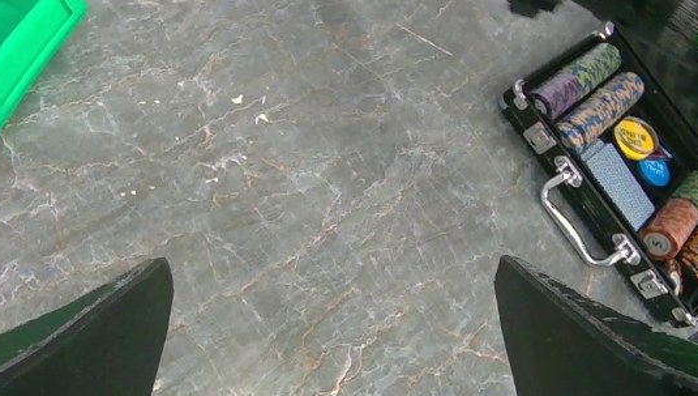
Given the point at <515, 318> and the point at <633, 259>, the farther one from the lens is the point at <633, 259>.
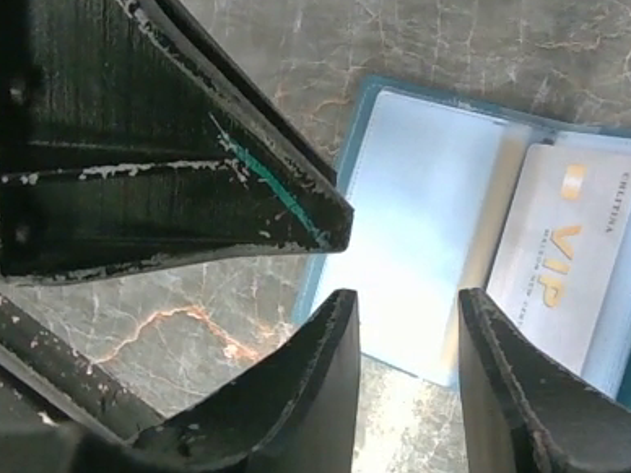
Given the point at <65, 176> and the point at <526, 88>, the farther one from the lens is the point at <526, 88>.
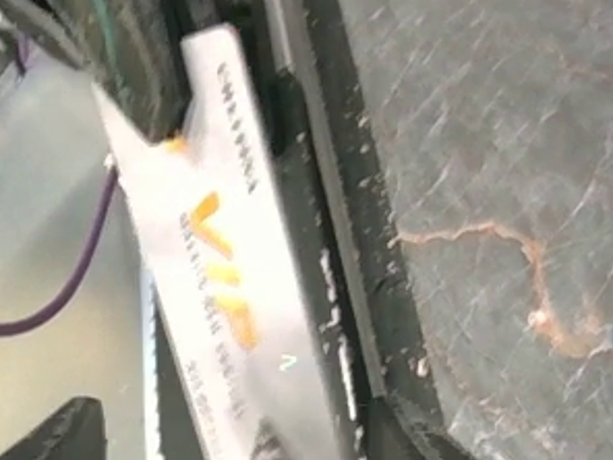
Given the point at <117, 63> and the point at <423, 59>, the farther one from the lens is the point at <423, 59>.
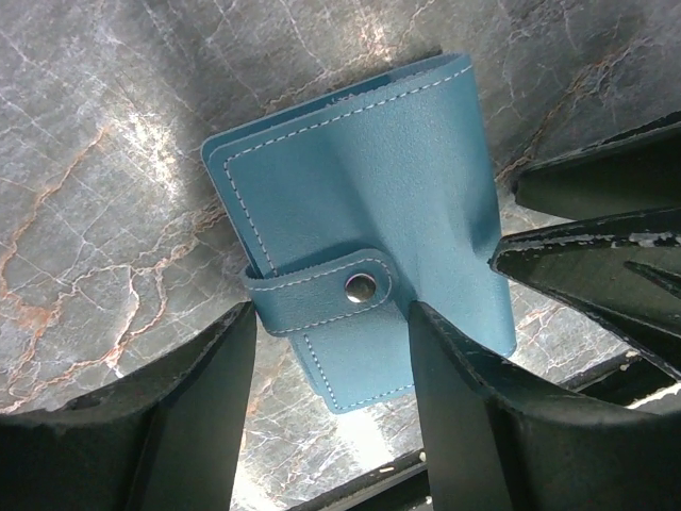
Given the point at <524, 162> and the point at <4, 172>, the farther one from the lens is the point at <524, 162>.
